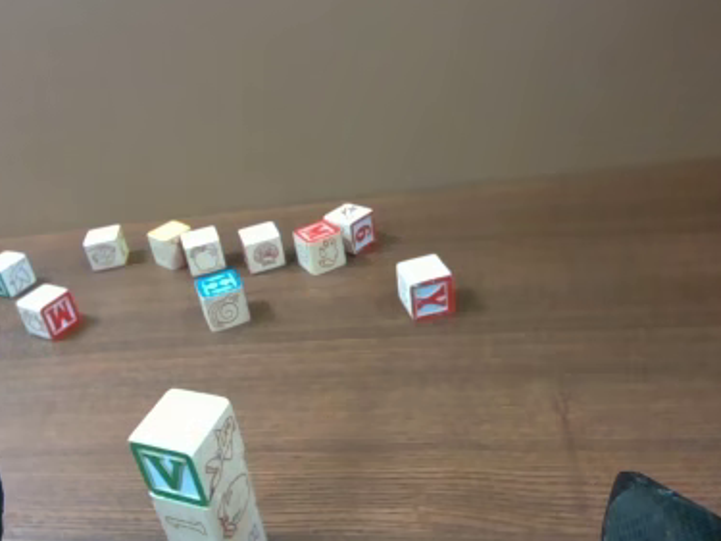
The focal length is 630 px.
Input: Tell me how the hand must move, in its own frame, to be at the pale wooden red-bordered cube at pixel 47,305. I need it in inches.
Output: Left by 7.8 in; down by 5.8 in; forward by 13.6 in.
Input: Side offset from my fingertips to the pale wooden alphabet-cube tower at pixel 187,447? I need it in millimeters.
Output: Left by 43 mm.
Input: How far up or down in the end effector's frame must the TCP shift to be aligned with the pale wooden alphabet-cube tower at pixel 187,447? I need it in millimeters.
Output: Down by 82 mm.
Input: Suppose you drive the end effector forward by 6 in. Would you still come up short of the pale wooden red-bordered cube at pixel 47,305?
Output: Yes.
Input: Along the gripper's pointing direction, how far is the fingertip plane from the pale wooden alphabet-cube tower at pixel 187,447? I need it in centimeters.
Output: 10.8 cm.
